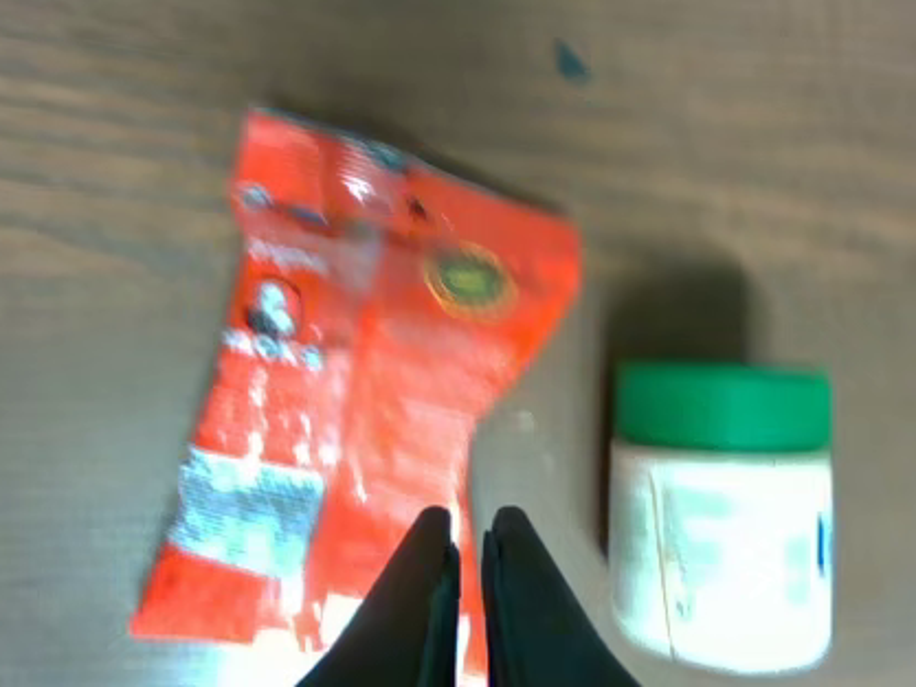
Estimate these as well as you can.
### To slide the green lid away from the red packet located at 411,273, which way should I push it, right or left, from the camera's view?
Right.

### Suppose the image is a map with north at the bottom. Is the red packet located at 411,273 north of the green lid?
No.

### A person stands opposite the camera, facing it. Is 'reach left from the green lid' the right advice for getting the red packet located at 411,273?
No.

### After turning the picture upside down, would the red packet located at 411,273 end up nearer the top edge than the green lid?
No.

